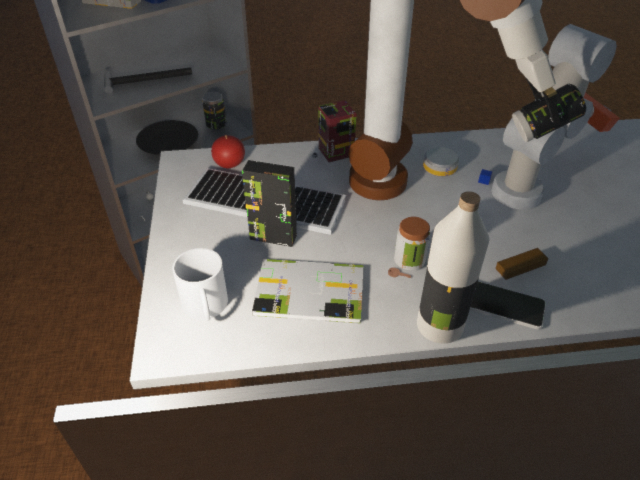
Query: What distance is the spot at pixel 533,262 from the camera at? In cm, please.
Result: 117.1
Query: Distance from camera to the jar at 412,243: does it exceed 300 centimetres? Yes or no?
Result: No.
Query: How far from the camera would you say the box at 270,202 is? In cm, please.
Result: 115.7
Query: I'm trying to figure out if the block at 521,263 or the spot at pixel 327,164 is closer to the camera. Which?
Result: block at 521,263
